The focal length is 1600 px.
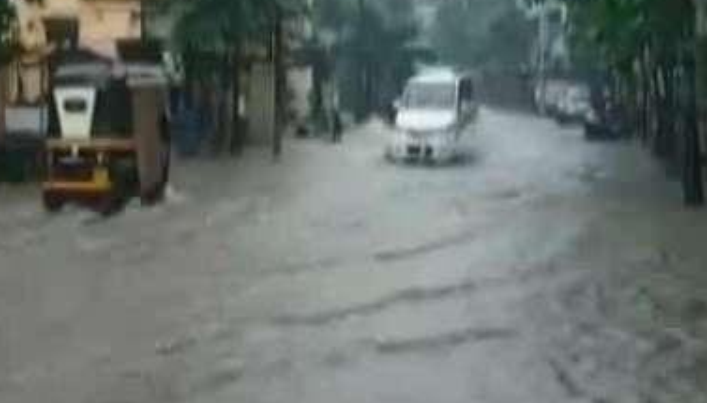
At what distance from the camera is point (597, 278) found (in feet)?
48.6

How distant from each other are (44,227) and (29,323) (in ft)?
23.1

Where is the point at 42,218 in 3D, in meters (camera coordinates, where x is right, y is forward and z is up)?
(-3.84, 19.55, -0.21)

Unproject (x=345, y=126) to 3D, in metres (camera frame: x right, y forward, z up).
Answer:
(-0.24, 50.52, 2.37)

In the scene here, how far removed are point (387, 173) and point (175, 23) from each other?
5723mm

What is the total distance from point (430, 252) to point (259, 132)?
2227 centimetres

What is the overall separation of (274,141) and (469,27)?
1354 inches

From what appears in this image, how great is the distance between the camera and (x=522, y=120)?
197 feet

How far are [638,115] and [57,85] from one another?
81.0ft

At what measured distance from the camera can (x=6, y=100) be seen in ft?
90.3

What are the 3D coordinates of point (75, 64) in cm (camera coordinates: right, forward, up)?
(-373, 2135, 184)

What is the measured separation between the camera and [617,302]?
13.2 metres

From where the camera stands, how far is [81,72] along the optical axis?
66.4ft

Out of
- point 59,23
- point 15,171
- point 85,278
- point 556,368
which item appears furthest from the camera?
point 59,23

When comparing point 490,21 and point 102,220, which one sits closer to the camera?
point 102,220

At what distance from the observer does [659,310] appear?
41.8 feet

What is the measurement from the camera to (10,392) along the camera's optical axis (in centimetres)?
894

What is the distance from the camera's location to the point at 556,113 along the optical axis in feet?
187

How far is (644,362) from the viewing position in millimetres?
10425

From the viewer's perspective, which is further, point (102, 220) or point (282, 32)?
point (282, 32)

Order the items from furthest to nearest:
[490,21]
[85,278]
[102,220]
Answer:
[490,21]
[102,220]
[85,278]

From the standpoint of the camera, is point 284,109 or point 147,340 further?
point 284,109

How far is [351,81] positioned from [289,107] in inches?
477
